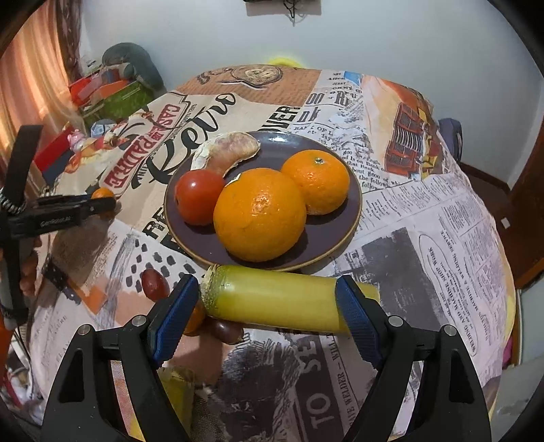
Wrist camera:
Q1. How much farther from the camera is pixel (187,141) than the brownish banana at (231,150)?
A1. 7.0 centimetres

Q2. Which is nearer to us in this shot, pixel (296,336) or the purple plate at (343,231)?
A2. Pixel (296,336)

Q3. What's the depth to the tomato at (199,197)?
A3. 15.6 centimetres

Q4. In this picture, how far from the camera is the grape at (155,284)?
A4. 14.3 centimetres

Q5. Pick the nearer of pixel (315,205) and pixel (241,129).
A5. Pixel (315,205)

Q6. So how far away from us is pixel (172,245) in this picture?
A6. 18.2 centimetres

